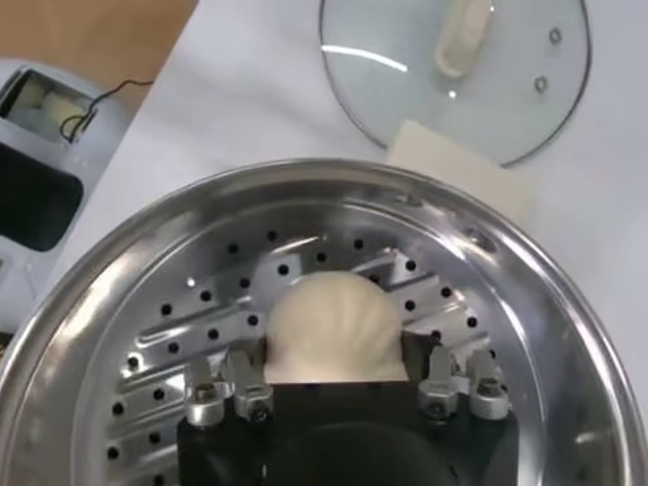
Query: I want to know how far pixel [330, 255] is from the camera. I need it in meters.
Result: I'd say 0.264 meters.
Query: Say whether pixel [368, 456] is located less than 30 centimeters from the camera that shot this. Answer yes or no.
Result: yes
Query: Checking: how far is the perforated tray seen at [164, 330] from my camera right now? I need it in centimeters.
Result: Its depth is about 25.5 centimeters.
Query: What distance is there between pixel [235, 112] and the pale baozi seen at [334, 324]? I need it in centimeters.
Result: They're about 27.6 centimeters apart.
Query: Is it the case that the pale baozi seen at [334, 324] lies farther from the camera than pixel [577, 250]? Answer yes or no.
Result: no
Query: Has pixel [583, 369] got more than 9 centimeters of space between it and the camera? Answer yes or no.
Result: yes
